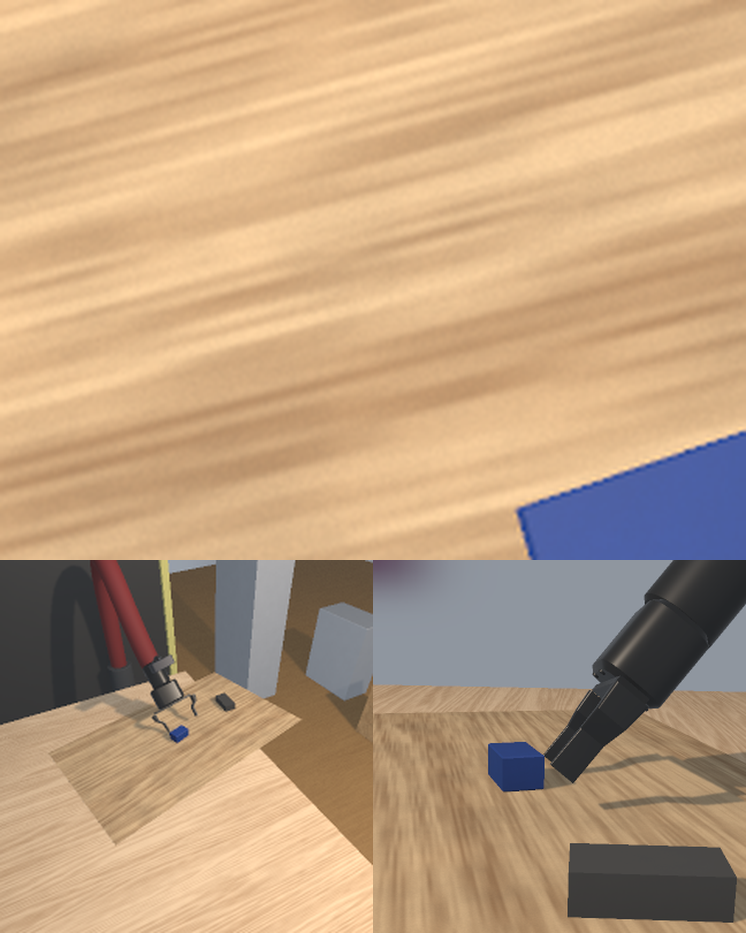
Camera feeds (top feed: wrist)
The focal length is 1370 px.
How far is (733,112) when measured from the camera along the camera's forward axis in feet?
0.721

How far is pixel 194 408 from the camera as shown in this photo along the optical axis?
222 mm

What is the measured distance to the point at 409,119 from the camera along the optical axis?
236mm

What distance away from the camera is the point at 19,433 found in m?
0.229

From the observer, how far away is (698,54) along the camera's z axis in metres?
0.226

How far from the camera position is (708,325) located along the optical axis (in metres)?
0.205
